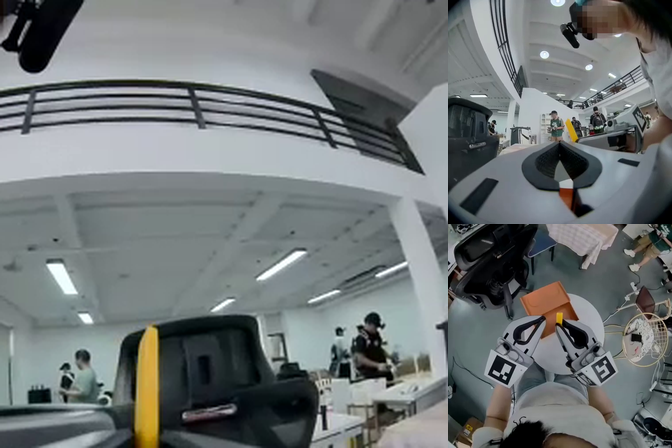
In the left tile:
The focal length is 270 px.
Find the distance between the surface at column 190, row 118 and the yellow knife at column 146, row 422. Give it in metres.

Just about 2.78 m.

What's the as-the-crow-flies distance from the surface at column 13, row 87 to the surface at column 214, row 259, in metres?

It comes to 3.28 m.

Give the depth of the yellow knife at column 146, row 422 relative to the camera. Give it in metres.

It's roughly 0.08 m from the lens.

